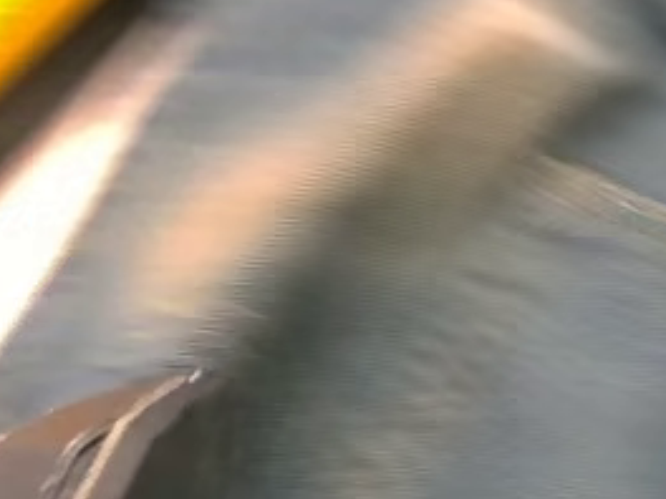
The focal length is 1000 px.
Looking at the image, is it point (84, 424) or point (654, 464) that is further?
point (654, 464)

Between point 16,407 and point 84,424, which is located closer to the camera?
point 84,424

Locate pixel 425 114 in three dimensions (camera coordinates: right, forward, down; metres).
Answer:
(0.021, 0.230, -0.031)

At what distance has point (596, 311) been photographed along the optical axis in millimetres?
207

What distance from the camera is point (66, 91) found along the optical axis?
0.345 metres

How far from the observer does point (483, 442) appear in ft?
0.644

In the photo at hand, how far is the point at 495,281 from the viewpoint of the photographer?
21.8 cm

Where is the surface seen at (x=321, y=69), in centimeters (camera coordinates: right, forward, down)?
(-0.2, 27.2, -4.7)

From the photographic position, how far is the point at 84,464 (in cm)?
7.7

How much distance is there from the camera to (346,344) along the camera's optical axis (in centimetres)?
21.2

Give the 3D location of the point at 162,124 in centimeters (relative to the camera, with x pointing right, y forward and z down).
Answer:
(-4.8, 30.7, -3.6)

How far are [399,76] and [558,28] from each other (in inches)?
1.57

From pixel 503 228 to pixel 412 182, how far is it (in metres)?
0.023

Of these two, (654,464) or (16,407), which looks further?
(16,407)

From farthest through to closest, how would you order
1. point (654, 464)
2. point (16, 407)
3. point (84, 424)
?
point (16, 407), point (654, 464), point (84, 424)

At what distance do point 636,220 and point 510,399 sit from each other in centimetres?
5.2

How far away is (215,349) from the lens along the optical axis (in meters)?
0.213

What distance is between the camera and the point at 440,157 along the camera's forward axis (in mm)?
225

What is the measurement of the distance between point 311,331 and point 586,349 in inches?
2.28

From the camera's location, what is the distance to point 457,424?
0.201m

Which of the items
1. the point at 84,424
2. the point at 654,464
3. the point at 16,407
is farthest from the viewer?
the point at 16,407

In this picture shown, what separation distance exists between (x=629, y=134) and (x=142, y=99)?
16.5 cm

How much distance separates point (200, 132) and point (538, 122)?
0.347ft
